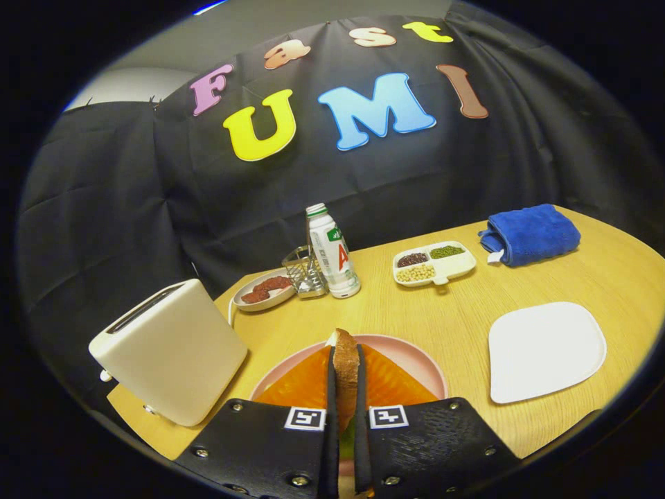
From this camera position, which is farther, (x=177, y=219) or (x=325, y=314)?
(x=177, y=219)

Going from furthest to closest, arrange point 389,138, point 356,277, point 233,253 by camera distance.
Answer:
point 233,253 → point 389,138 → point 356,277

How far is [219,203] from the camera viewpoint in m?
0.860

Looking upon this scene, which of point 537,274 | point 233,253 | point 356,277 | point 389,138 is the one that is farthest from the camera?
point 233,253

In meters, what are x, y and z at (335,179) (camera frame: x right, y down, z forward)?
(0.008, -0.272, 0.741)

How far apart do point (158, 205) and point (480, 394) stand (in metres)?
1.271

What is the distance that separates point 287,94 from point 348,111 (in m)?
0.278

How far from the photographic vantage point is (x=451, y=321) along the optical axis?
27.1 centimetres

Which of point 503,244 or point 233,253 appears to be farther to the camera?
point 233,253

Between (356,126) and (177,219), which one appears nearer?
(356,126)

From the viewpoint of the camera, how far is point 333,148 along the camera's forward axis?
27.90 inches

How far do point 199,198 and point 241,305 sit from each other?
67.3 centimetres

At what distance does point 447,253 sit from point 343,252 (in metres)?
0.232

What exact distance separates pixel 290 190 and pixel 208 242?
1.595 feet

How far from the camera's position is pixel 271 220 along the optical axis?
83.9 cm

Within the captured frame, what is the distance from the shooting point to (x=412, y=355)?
211 mm

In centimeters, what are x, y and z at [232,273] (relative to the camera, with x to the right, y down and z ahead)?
(-45.7, 12.0, 95.9)

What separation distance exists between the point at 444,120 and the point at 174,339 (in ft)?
3.025

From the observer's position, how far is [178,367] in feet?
0.605

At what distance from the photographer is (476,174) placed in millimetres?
619

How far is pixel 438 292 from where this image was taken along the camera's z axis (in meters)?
0.352

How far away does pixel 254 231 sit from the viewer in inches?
34.25

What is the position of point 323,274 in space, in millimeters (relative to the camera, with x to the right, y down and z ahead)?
(-21, 63, 495)
